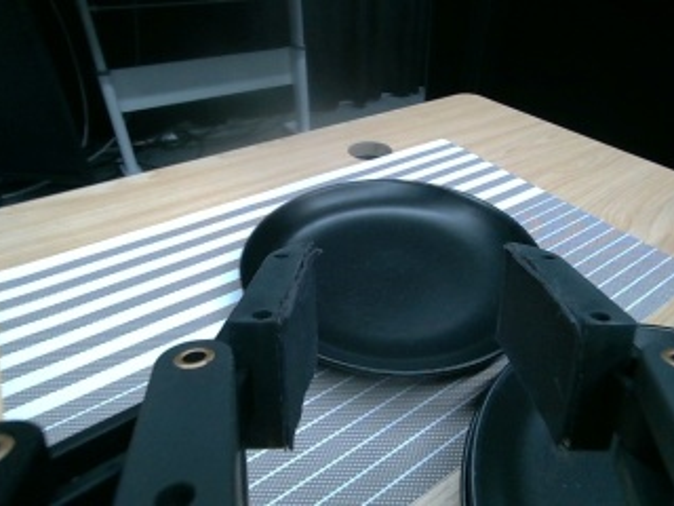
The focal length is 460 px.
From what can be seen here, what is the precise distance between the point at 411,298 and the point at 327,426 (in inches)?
4.79

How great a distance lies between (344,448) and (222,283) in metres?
0.157

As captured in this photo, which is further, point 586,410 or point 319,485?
point 319,485

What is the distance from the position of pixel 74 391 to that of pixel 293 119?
6.825 feet

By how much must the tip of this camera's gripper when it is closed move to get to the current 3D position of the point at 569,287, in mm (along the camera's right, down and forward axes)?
(25, -2, -33)

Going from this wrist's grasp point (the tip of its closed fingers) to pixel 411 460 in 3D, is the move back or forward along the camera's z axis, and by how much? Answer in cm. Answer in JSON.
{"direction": "forward", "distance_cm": 12.8}

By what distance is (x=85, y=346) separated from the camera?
0.284 meters

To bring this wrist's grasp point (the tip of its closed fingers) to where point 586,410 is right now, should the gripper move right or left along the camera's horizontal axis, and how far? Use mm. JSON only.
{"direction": "right", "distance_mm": 24}

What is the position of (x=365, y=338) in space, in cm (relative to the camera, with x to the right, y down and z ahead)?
(1.9, 5.6, 29.9)

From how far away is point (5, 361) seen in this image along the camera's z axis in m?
0.270

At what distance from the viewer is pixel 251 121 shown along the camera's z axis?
217.4cm

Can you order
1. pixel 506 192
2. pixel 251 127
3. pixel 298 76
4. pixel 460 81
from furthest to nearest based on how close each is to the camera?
1. pixel 251 127
2. pixel 298 76
3. pixel 460 81
4. pixel 506 192

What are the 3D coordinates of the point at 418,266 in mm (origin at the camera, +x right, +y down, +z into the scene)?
(67, 11, 370)

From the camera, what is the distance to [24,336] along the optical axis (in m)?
0.286

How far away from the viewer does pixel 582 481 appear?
8.63 inches

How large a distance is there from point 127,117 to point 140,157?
0.682 ft

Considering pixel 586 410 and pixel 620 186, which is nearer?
pixel 586 410

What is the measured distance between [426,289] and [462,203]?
4.19 inches

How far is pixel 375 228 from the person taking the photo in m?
0.396

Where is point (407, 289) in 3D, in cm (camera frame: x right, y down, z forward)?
(5.4, 2.8, 34.6)

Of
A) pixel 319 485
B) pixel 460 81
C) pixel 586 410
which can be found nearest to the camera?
pixel 586 410

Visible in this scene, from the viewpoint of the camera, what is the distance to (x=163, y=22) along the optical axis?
1.691m

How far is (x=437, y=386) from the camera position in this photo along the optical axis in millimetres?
281

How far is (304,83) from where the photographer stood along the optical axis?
1883mm

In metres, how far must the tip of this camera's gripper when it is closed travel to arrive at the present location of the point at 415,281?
0.248

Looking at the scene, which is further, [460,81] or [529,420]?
[460,81]

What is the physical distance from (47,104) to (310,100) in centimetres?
114.8
